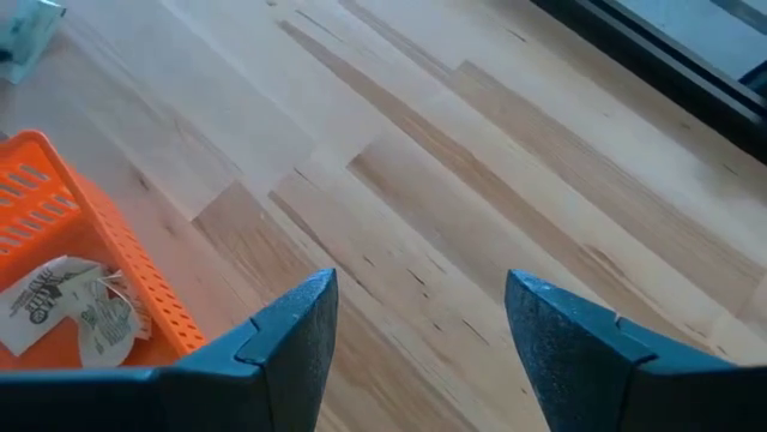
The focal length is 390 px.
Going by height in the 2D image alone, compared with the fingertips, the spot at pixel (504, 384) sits lower.
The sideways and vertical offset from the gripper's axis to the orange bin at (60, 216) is 20.4 centimeters left and 2.3 centimeters down.
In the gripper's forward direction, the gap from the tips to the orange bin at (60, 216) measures 11.6 centimeters.
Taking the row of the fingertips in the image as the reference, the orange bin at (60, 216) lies above it.
